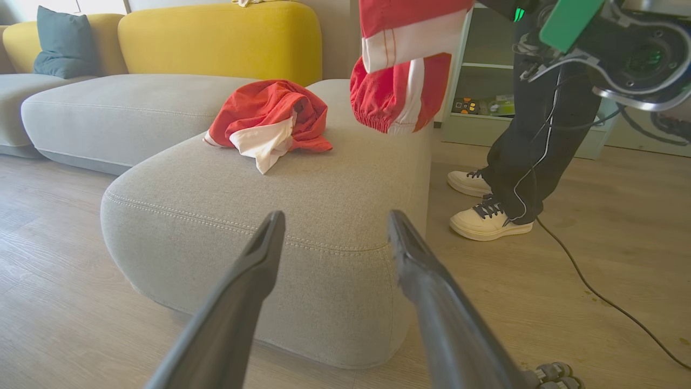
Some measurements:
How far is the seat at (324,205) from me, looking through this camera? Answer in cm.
It's about 37.5 centimeters away.
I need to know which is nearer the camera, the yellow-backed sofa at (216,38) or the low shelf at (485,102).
The yellow-backed sofa, I think.
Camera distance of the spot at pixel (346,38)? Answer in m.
Around 1.307 meters.
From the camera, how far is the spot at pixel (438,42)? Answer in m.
The depth is 0.168 meters.
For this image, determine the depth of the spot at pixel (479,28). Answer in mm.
About 1284 millimeters.
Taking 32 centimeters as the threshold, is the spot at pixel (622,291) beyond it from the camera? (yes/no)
Yes.
